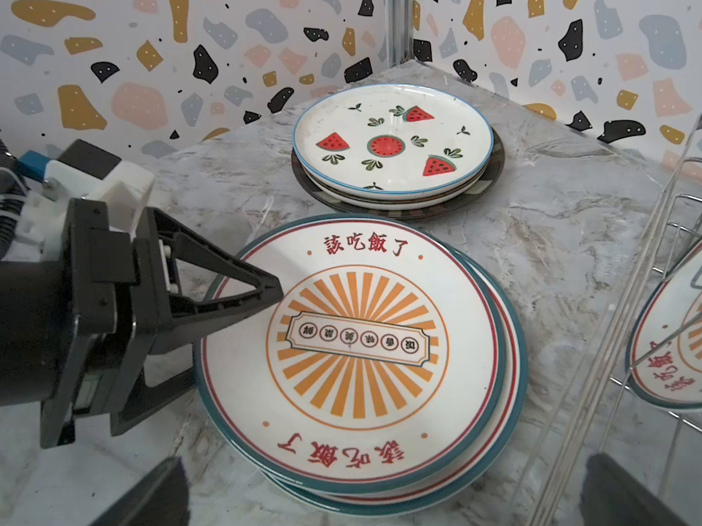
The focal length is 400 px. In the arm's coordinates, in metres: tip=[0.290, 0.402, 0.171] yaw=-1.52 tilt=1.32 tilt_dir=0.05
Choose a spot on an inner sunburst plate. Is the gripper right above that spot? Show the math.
Inner sunburst plate: at (349, 386)
Going straight down, the gripper lands: below the picture
Offset right in the picture ≈ -0.024 m
Offset up in the picture ≈ 0.100 m
Picture right, in the arm's axes = (cos(yaw), sin(yaw)) = (cos(-1.52), sin(-1.52)) = (0.051, -0.999)
Picture up, in the arm's axes = (-sin(yaw), cos(yaw)) = (0.999, 0.051)
Move = offset right · picture right + offset up · picture up = -0.024 · (0.051, -0.999) + 0.100 · (0.999, 0.051) = (0.099, 0.029) m
Target = tip + move = (0.290, 0.402) + (0.099, 0.029) = (0.389, 0.431) m
Length of the move = √(0.099² + 0.029²) = 0.103 m
Lined up (within 0.02 m)? 0.103 ≥ 0.02, so no
